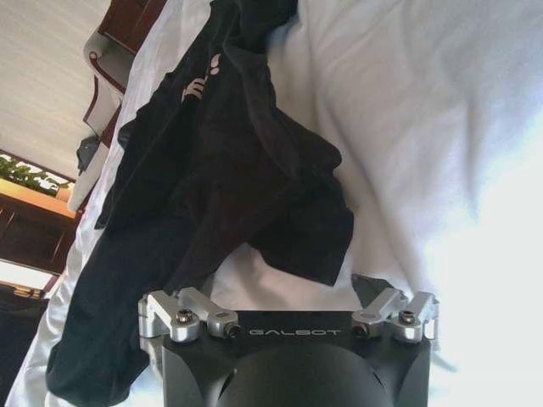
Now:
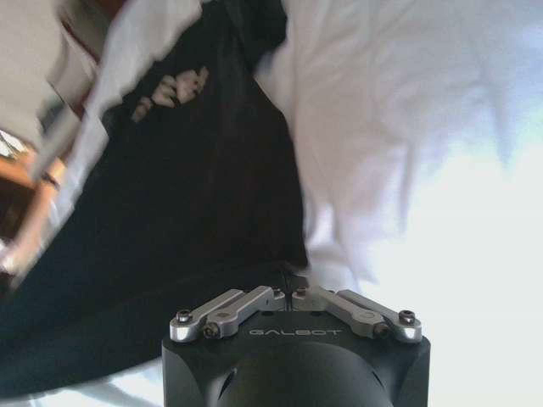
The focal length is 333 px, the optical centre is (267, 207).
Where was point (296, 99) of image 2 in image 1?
[314, 79]
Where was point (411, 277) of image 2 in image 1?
[496, 283]
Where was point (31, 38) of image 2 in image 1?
[67, 80]
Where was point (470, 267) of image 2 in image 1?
out of view
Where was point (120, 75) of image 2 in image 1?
[138, 97]
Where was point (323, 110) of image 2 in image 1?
[348, 84]
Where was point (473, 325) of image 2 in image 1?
out of view
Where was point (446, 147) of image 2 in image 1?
[528, 97]
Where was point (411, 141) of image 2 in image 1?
[472, 98]
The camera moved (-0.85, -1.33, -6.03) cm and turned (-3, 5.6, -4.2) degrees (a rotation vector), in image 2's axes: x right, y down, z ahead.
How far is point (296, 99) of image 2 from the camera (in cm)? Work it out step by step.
Match in image 1: (314, 79)
Lens distortion: small
Without the rotation = (314, 79) rotated by (3, -5.6, 4.2) degrees = (292, 63)
Disparity in y = 63 − 99 = -36 px
Pixels from centre = 63 − 207 = -144 px
Depth = (focal length × move down − pixels from centre × move ahead) ÷ disparity = (333 × (-1.33) − (-144) × (-6.03)) ÷ (-36) = (-442.89 − 868.32) ÷ (-36) = -1311.21 ÷ (-36) = 36.4 cm
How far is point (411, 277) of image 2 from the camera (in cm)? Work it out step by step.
Match in image 1: (496, 283)
Lens distortion: small
Without the rotation = (496, 283) rotated by (3, -5.6, 4.2) degrees = (444, 275)
Disparity in x = 444 − 411 = 33 px
Pixels from centre = 444 − 267 = 177 px
Depth = (focal length × move right − pixels from centre × move ahead) ÷ disparity = (333 × (-0.85) − 177 × (-6.03)) ÷ 33 = (-283.05 − (-1067.31)) ÷ 33 = 784.26 ÷ 33 = 23.8 cm
